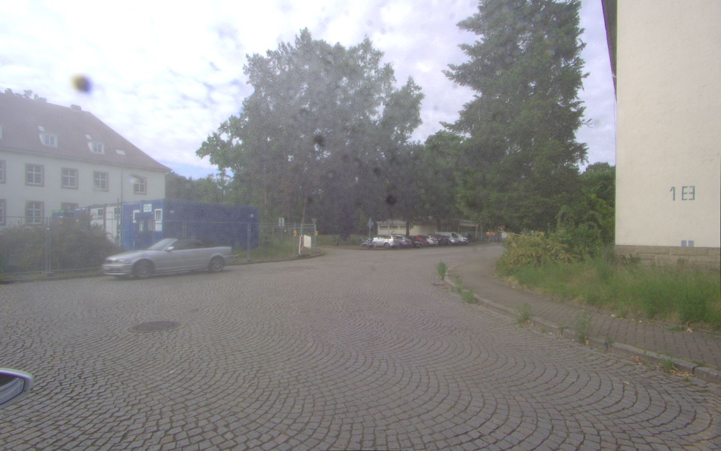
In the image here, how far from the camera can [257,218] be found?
23.7 m

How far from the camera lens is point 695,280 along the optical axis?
276 inches

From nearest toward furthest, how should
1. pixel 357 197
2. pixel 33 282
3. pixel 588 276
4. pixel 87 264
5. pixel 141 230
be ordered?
pixel 588 276 → pixel 33 282 → pixel 87 264 → pixel 141 230 → pixel 357 197

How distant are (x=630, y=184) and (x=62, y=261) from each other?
842 inches

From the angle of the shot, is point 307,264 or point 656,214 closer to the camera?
point 656,214

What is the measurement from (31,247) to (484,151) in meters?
19.4

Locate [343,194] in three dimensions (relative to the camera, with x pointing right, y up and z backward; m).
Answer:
(-1.85, 3.68, -37.64)

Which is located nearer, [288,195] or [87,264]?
[87,264]

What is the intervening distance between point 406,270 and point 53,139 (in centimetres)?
4484

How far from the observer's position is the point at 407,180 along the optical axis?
50140mm

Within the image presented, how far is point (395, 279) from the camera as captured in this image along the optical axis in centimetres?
1310

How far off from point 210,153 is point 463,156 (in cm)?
6409

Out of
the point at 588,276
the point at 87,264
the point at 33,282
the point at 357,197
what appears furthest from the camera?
the point at 357,197

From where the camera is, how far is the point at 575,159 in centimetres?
1690

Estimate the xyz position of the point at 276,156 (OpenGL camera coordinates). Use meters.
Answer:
(-10.20, 8.85, -44.59)

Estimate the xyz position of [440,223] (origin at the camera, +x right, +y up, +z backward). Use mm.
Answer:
(13422, 1391, -62103)

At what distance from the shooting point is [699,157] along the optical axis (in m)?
12.5

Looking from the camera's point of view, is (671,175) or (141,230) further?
(141,230)

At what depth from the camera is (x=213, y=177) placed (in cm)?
7009

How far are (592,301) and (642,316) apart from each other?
109 centimetres

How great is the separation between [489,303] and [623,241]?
870cm

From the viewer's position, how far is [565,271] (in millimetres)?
10928

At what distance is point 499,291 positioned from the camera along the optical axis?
10.1m
